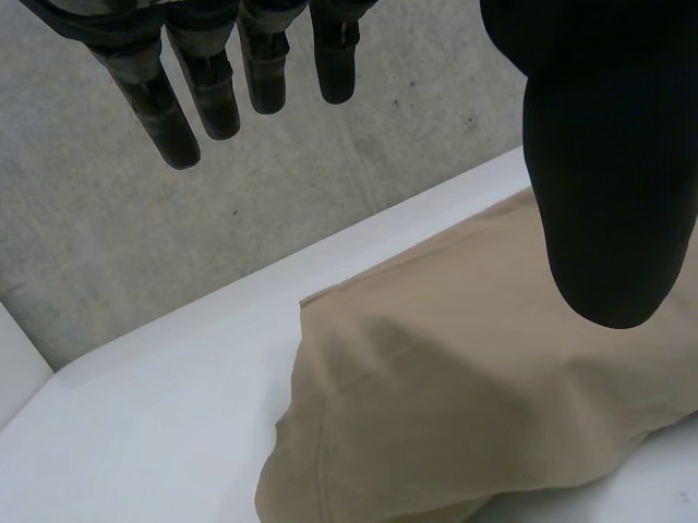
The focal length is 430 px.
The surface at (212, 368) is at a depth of 16.1in.
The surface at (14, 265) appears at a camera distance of 24.4in.
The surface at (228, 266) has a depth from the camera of 27.1in.
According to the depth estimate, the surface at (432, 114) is 27.9in from the camera.
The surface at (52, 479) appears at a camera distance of 13.4in.
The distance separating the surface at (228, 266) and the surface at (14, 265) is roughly 11.9in.
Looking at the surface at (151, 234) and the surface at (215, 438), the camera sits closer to the surface at (215, 438).
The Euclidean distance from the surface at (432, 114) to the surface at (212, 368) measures 21.0in.
